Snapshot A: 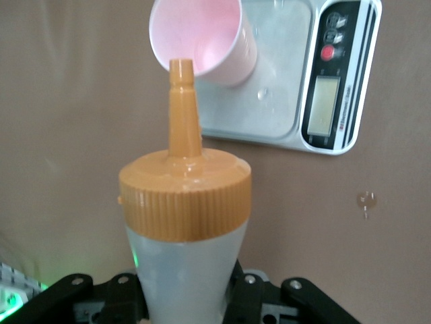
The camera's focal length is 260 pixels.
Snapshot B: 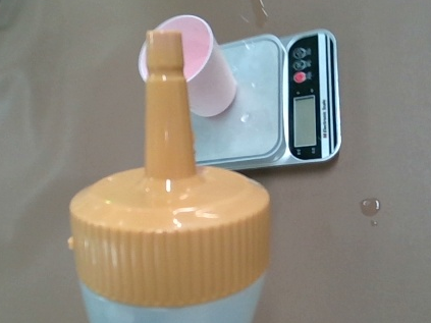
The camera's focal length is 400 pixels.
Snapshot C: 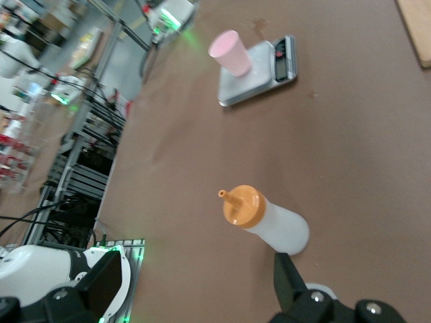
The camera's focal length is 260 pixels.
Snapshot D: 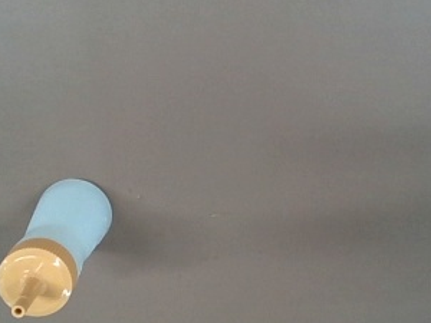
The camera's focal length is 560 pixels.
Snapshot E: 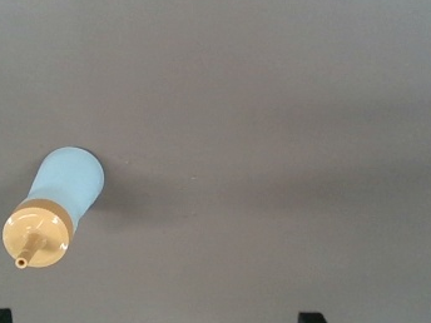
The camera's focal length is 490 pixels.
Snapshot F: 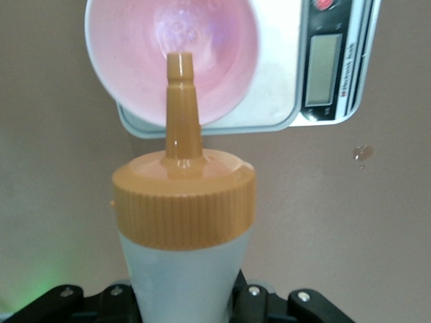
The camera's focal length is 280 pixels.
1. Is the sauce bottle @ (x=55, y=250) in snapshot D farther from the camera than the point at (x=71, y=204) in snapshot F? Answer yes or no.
yes
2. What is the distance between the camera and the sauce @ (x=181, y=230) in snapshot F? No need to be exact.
9 cm
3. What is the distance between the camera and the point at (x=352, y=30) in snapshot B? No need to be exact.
44 cm
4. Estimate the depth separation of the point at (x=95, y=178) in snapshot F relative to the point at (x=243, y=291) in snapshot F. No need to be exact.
20 cm
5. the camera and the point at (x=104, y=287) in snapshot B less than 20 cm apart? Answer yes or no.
yes
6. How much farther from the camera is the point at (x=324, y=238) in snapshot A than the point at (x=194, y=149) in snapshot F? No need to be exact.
12 cm
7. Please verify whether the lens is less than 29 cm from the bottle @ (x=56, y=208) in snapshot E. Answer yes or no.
no
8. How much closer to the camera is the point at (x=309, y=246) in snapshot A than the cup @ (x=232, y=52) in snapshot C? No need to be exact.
29 cm
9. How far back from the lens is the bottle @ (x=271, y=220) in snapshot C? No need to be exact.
33 cm
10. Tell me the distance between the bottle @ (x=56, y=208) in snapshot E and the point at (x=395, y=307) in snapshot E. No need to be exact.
45 cm
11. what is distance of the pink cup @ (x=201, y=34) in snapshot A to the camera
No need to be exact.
24 cm
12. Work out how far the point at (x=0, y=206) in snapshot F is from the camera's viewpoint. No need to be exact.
33 cm
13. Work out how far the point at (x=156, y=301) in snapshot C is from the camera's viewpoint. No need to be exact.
54 cm
